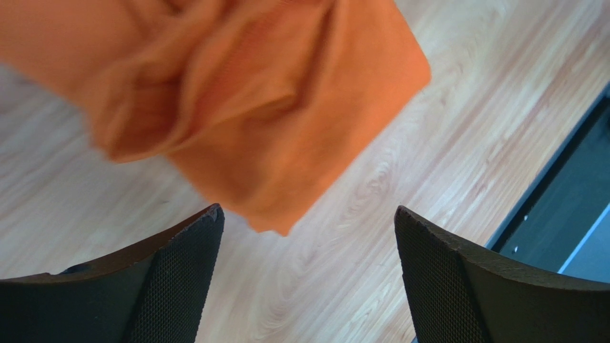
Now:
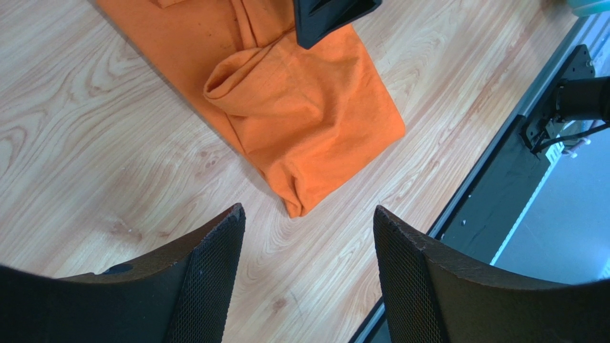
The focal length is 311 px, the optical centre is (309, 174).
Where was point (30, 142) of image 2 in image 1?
out of view
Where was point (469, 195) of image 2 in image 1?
[524, 217]
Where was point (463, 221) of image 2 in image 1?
[515, 247]
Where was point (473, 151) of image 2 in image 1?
[536, 160]
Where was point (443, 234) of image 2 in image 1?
hidden
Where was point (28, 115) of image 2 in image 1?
out of view
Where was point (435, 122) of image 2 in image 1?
[484, 135]
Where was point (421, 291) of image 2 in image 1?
on the gripper
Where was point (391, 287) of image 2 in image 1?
on the gripper
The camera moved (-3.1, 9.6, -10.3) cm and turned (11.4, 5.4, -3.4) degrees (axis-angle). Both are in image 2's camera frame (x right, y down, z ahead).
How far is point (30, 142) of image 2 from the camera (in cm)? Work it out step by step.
Match in image 1: out of view, so can't triangulate
Depth ≈ 22.1 cm
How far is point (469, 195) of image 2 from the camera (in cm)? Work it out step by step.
Match in image 1: (524, 217)
Lens distortion: small
With the camera's turn undone = (524, 217) rotated by (-11.4, -5.4, 3.4) degrees = (488, 290)
Parallax in y = 290 - 195 = 95 px
Pixels from centre = 290 - 174 = 116 px
Depth = (focal length · move down - pixels from centre · move ahead) / parallax = (311 · 9.6 - 116 · (-10.3)) / 95 = (2985.6 - (-1194.8)) / 95 = 4180.4 / 95 = 44.0 cm
